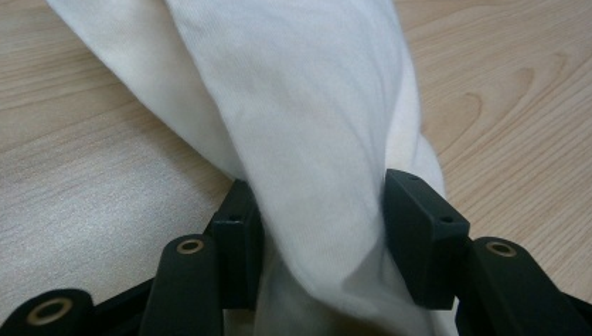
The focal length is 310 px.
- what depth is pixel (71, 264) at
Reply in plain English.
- Relative to the camera, pixel (71, 264) sits at a depth of 9.3 centimeters.
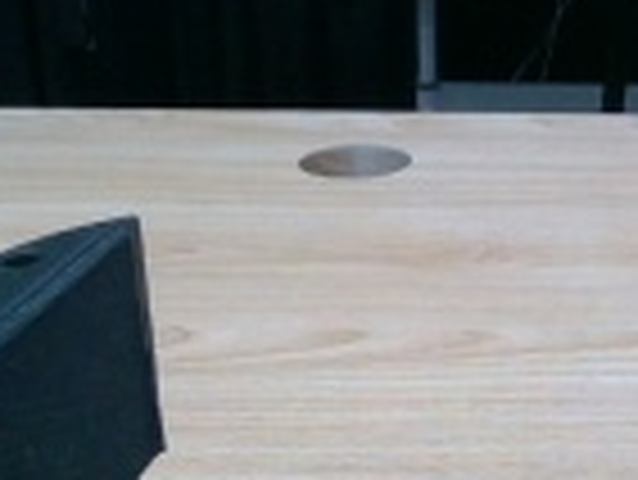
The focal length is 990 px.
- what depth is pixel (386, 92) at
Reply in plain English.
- Relative to the camera, pixel (386, 92) sits at a depth of 208.3 centimeters.
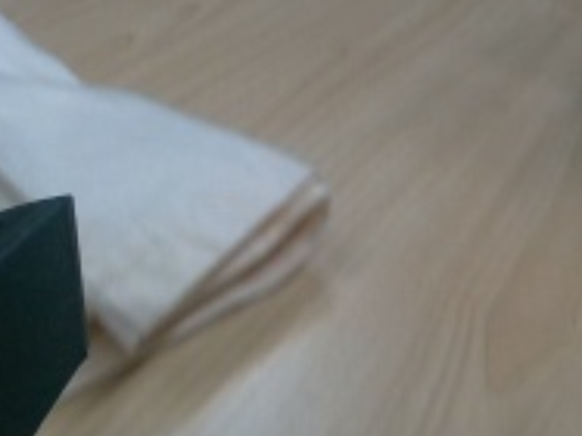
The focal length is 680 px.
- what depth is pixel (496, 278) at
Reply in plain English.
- Relative to the camera, pixel (496, 278) sits at a depth of 19.9 centimeters.
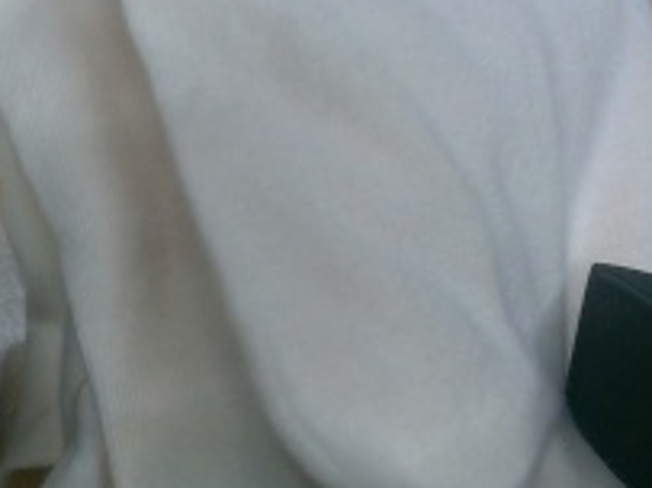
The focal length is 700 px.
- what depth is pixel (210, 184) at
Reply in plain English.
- Relative to the camera, pixel (210, 184) sits at a depth of 8.0 centimeters.
